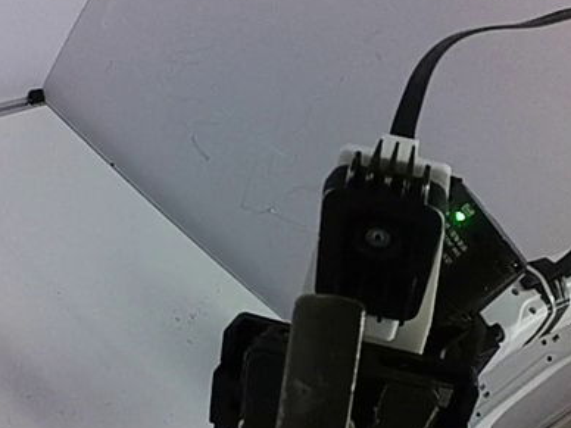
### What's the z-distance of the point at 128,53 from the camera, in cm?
73.0 cm

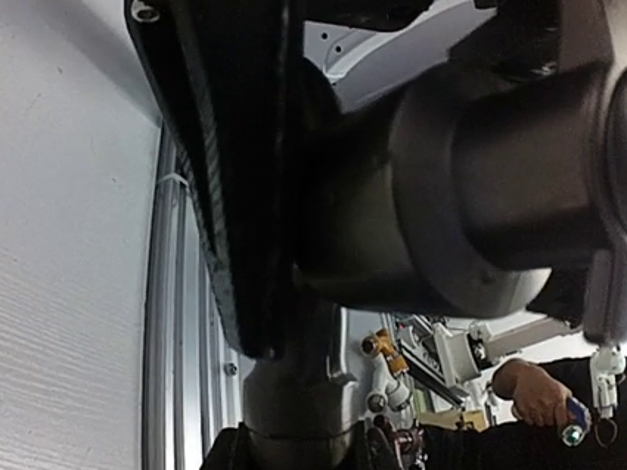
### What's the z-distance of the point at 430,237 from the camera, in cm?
6.1 cm

